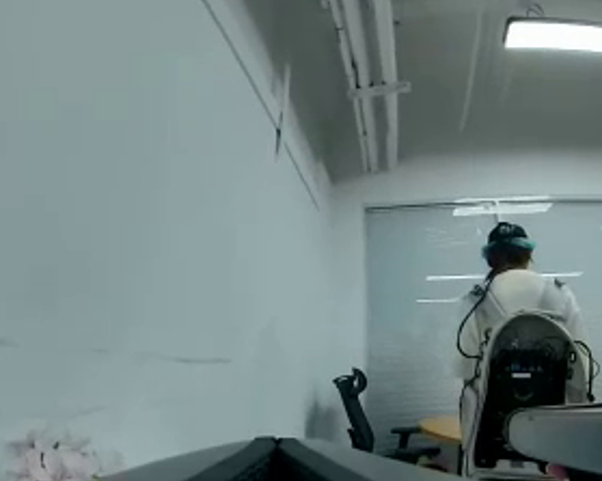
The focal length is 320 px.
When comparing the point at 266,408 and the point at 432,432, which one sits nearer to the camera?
the point at 266,408

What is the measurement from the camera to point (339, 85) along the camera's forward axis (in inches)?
130.38

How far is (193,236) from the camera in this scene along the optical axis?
2.614 feet

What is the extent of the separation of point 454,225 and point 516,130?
41.40 inches

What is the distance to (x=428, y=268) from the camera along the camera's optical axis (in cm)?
240.2

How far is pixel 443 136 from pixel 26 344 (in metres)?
2.996

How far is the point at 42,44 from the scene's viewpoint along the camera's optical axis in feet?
1.321

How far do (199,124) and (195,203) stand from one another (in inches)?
9.14

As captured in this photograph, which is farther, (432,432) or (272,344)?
(432,432)

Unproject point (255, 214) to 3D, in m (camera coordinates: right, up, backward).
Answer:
(-0.164, 0.097, -1.192)

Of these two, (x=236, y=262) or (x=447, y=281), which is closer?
(x=236, y=262)

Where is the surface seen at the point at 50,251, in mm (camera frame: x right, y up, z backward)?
(-377, -6, -414)

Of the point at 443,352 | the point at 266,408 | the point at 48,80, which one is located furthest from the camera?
the point at 443,352

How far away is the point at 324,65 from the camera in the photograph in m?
2.792

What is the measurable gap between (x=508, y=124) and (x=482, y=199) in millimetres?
779

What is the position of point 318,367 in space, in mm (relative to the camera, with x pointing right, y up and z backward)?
(118, -794, -1941)

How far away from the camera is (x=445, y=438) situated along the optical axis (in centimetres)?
131.5

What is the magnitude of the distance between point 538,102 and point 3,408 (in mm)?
3687

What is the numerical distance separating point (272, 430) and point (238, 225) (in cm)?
84.3

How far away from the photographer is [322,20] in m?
2.618

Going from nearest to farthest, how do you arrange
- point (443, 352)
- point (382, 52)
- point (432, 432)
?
point (432, 432) → point (382, 52) → point (443, 352)

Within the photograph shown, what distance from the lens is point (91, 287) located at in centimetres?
48.2

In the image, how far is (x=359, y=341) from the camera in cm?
228.9
